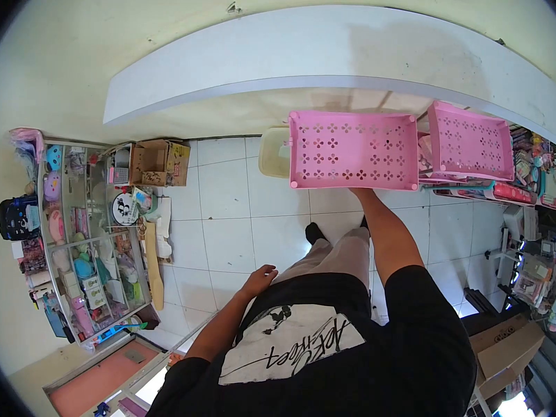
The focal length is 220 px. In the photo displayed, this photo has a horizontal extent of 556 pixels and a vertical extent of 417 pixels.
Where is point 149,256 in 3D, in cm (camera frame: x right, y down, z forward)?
(-108.4, 41.1, 153.9)

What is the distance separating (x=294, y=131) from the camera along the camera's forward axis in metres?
0.49

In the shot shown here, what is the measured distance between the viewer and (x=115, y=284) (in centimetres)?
130.8

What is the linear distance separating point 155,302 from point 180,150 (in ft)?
4.62

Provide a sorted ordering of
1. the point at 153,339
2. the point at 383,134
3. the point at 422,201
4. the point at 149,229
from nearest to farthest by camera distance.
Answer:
the point at 383,134, the point at 422,201, the point at 149,229, the point at 153,339

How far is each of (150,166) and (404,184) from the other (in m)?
1.82

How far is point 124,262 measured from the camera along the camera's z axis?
143.8 cm

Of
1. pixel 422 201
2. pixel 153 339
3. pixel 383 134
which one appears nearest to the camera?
pixel 383 134

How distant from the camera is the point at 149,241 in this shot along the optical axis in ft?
5.00

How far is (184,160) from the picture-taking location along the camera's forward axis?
1431 millimetres

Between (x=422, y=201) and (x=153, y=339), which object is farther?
(x=153, y=339)

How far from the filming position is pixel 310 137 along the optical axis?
1.609 feet

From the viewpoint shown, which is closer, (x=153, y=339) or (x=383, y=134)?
(x=383, y=134)

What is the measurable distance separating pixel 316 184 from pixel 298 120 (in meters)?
0.16

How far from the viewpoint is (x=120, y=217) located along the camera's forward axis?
140.9 centimetres

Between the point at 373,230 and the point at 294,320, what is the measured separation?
0.850 feet

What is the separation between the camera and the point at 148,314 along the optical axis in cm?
169.7

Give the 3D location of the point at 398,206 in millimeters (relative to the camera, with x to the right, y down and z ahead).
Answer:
(761, -10, 1202)

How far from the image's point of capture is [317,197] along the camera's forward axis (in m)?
1.34

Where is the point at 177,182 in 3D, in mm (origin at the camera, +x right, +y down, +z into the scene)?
(-735, -186, 1438)

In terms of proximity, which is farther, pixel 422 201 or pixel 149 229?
pixel 149 229

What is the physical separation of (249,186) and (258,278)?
0.87m

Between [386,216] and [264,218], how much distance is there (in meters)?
1.01
